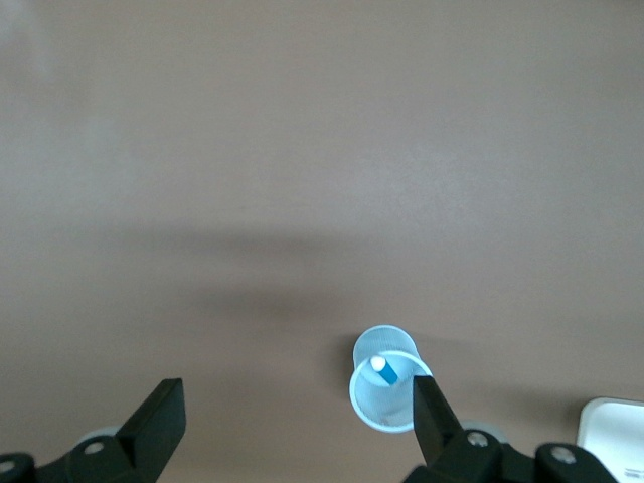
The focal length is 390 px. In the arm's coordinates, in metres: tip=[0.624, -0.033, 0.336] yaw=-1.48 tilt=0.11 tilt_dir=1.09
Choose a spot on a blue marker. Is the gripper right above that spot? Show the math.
Blue marker: at (380, 366)
Spot straight below the gripper: (337, 274)
Gap right in the image ≈ 0.048 m
Gap up in the image ≈ -0.078 m
Image right, in the arm's axes = (cos(yaw), sin(yaw)) = (cos(-1.48), sin(-1.48)) = (0.091, -0.996)
Image up, in the arm's axes = (-sin(yaw), cos(yaw)) = (0.996, 0.091)
Move = gap right × image right + gap up × image up = 0.048 × (0.091, -0.996) + (-0.078) × (0.996, 0.091) = (-0.073, -0.055) m
Target = tip + move = (0.624, -0.033) + (-0.073, -0.055) = (0.551, -0.088) m
Distance to move = √((-0.073)² + (-0.055)²) = 0.091 m
Lined up (within 0.02 m)? 0.091 ≥ 0.02, so no
